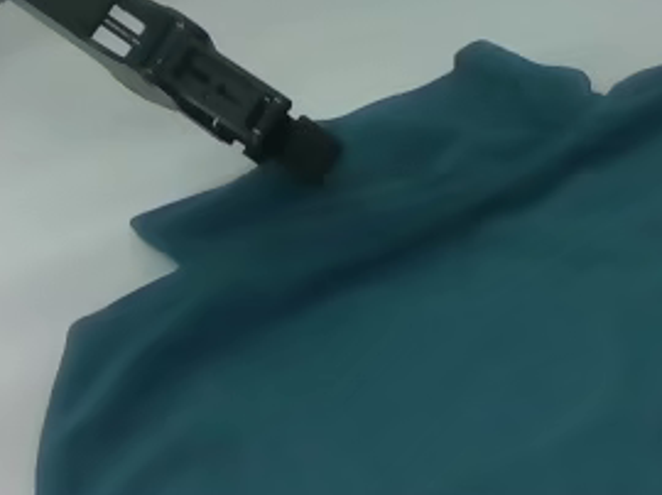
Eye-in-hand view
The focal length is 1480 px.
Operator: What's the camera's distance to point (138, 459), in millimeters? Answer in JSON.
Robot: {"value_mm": 452}
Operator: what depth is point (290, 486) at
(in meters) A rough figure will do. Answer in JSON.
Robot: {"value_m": 0.43}
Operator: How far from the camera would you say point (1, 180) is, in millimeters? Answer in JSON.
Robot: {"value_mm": 636}
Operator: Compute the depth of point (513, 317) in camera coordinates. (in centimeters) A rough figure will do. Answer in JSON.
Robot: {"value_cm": 48}
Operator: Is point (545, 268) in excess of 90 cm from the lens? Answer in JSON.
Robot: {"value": false}
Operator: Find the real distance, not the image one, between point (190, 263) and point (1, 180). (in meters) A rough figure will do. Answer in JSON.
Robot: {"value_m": 0.14}
